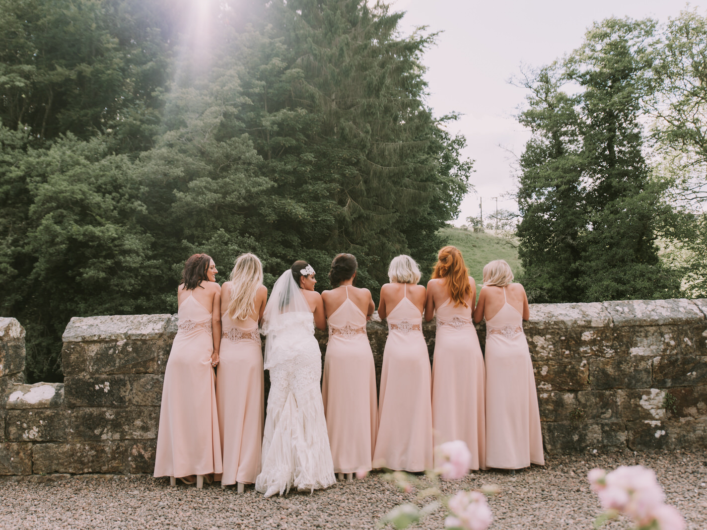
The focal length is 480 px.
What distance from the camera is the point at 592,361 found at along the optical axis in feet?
12.7

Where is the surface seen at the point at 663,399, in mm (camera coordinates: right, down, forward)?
(2483, 1080, 3858)

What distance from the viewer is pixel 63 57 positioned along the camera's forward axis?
1467 centimetres

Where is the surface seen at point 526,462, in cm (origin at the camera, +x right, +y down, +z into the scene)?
(132, 151, 365)

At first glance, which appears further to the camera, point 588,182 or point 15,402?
point 588,182

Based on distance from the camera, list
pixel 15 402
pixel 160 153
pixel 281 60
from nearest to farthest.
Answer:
1. pixel 15 402
2. pixel 160 153
3. pixel 281 60

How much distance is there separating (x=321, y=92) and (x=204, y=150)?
16.0ft

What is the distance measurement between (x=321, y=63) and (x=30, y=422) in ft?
47.2

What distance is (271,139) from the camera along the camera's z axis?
15047 mm

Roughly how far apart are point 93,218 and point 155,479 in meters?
10.2

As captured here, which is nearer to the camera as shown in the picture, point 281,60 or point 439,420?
point 439,420

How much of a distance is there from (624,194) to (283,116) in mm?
11555

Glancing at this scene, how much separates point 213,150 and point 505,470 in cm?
1140

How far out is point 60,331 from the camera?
1305 cm

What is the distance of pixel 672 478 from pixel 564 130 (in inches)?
661

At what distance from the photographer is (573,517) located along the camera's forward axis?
2.88 metres

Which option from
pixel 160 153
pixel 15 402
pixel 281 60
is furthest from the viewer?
pixel 281 60

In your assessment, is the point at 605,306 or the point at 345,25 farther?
the point at 345,25

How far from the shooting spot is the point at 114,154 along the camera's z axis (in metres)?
13.2

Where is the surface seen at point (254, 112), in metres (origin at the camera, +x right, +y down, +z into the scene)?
(-3.05, -4.68, 14.59)

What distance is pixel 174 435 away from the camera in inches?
137

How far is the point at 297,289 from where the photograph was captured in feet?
12.1

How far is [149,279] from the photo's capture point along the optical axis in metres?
12.7
